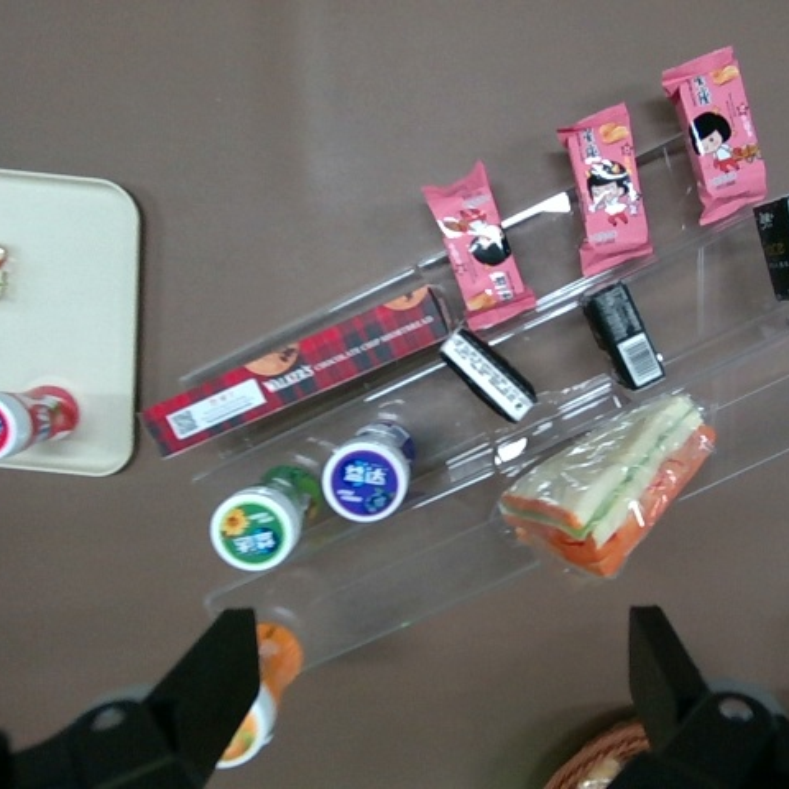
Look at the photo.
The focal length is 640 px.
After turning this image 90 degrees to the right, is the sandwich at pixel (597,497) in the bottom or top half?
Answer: Bottom
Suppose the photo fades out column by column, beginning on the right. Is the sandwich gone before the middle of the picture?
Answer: Yes
